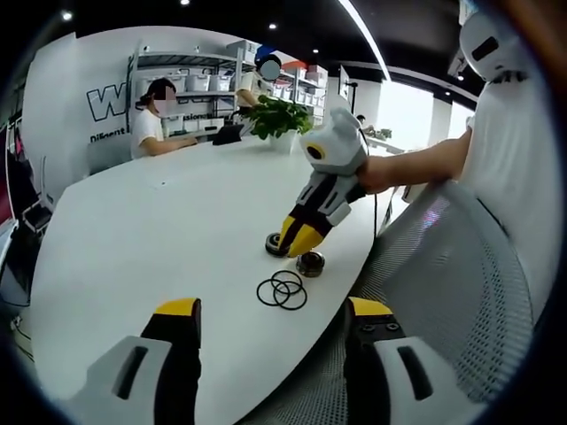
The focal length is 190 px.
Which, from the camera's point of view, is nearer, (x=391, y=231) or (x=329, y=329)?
(x=329, y=329)

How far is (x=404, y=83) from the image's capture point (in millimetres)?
3405

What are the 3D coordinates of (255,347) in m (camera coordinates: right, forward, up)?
(-0.027, 0.170, -0.147)

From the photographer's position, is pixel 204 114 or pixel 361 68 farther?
pixel 361 68

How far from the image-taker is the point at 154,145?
33.58 inches

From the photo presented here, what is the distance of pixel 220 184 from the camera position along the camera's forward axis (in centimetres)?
53.4

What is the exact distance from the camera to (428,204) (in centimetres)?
25.2

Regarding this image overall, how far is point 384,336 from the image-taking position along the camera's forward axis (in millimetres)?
62

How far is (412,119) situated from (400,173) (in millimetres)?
5543

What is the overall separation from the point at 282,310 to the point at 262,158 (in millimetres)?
706

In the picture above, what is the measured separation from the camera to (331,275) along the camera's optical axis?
0.881 ft

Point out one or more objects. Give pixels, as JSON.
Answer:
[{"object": "rings", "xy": [282, 290]}]

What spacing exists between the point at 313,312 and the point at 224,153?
33.50 inches

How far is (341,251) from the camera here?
1.040 feet

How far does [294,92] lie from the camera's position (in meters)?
3.172

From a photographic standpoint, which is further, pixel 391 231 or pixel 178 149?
pixel 178 149

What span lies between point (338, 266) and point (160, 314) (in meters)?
0.267

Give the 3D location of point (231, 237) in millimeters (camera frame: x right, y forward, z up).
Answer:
(-88, 331, -41)
